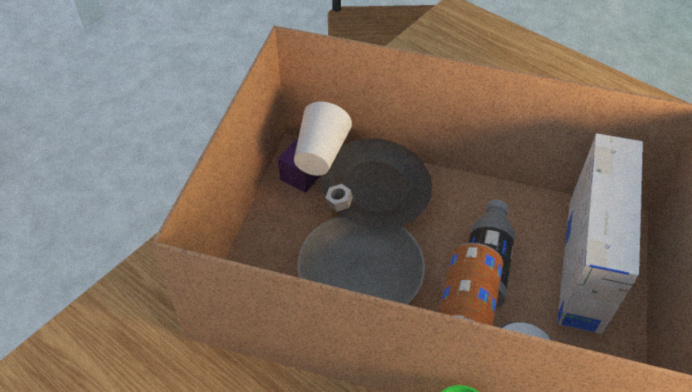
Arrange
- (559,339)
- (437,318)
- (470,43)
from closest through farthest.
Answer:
(437,318) < (559,339) < (470,43)

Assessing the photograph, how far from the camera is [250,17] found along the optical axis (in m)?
2.890

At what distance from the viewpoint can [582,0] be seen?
2.988 metres

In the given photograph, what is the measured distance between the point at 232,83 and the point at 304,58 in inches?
65.88

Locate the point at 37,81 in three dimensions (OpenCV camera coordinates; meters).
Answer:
(-1.180, -0.439, 2.630)

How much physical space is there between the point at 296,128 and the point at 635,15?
7.589ft

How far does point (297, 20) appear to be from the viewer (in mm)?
2883

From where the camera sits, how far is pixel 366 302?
71.5 centimetres

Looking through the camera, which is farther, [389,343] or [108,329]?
[108,329]

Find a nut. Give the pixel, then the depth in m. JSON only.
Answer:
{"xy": [339, 202], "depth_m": 0.951}

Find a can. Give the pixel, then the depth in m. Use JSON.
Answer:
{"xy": [472, 283], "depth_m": 0.823}

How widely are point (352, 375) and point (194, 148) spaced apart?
169.6cm

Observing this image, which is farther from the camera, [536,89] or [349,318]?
[536,89]

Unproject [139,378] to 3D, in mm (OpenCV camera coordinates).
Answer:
(-266, 235, 884)

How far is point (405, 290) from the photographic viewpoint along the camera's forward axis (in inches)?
37.33

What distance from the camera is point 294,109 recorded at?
43.59 inches

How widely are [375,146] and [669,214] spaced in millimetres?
425

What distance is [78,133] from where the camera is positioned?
2459 millimetres

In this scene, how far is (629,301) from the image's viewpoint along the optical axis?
3.145 feet
